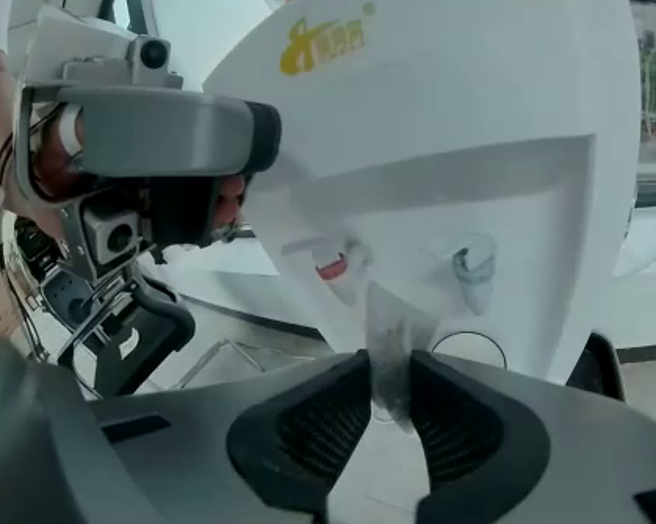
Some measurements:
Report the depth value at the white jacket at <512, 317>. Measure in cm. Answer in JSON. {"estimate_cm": null}
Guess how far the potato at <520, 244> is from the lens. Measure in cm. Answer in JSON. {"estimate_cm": null}
Does the photo show a red tap? Answer in JSON. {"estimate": true}
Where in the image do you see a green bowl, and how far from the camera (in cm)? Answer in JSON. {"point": null, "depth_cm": null}
